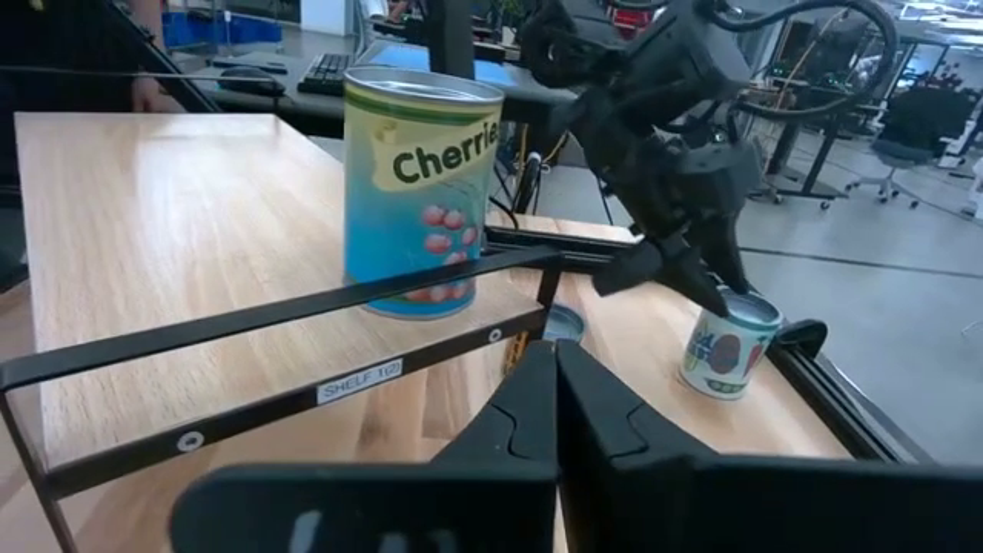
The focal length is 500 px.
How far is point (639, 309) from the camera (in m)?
0.588
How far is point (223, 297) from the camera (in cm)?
22.4
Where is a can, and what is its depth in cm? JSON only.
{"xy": [421, 115], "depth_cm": 19.0}
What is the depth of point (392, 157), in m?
0.198
